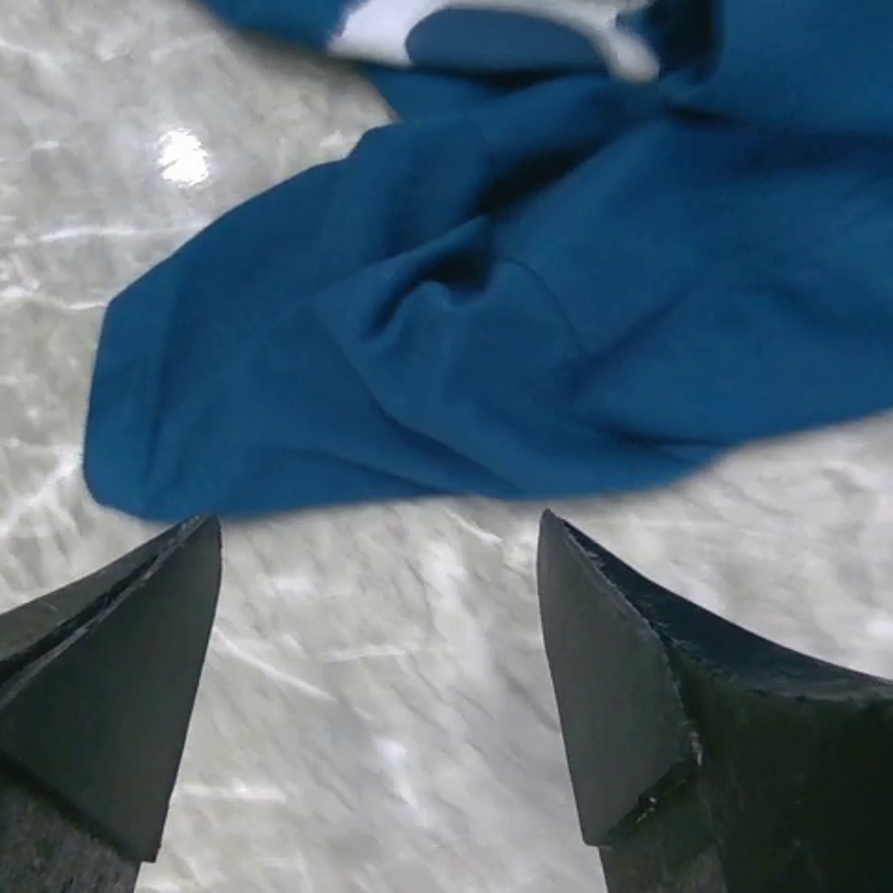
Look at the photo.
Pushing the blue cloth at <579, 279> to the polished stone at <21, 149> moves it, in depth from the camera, farther
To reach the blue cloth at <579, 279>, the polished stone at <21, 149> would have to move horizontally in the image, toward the right.
